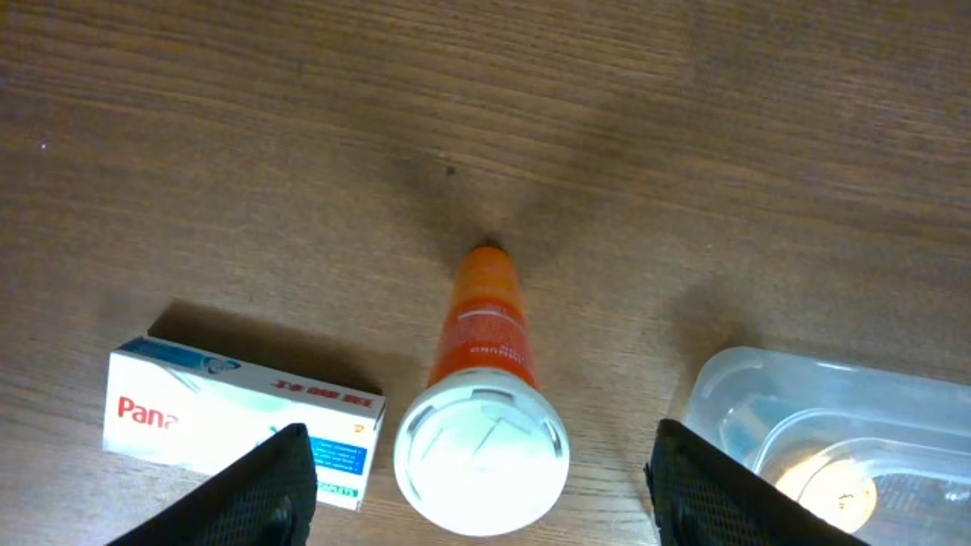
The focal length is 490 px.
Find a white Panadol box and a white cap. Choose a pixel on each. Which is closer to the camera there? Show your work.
White Panadol box: at (197, 404), depth ~ 21.5 cm
White cap: at (480, 445), depth ~ 9.5 cm
Compare the depths: 9.5 < 21.5
Closer: white cap
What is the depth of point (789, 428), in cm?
17.0
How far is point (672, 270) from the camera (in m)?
0.226
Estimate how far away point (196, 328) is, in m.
0.236
